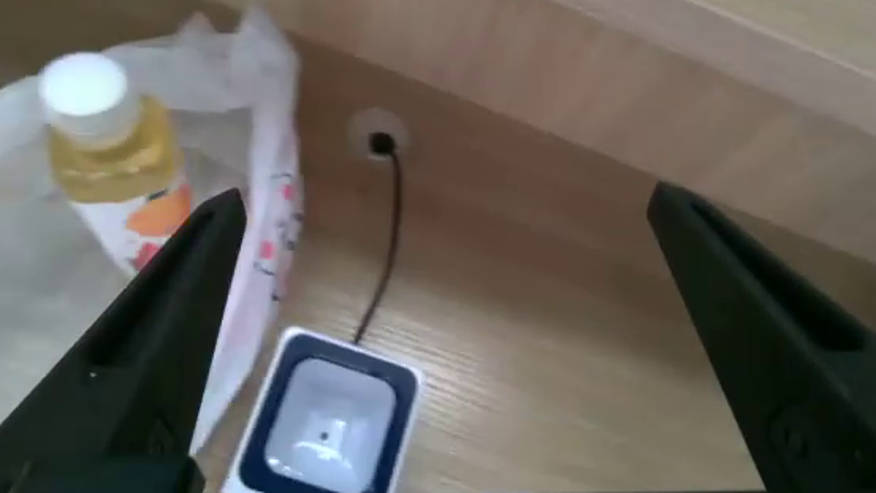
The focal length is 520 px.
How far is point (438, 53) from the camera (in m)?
0.487
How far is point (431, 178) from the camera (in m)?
0.479
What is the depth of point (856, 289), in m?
0.547
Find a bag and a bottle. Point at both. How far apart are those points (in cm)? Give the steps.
Bag: pixel (10, 278), depth ~ 35.5 cm
Bottle: pixel (111, 141), depth ~ 25.6 cm
Difference in the image plane ~ 14.9 cm
Depth difference = 35.5 - 25.6 = 9.9 cm
Distance = sqrt(difference in the image plane**2 + depth difference**2) = sqrt(14.9**2 + 9.9**2) = 17.9 cm
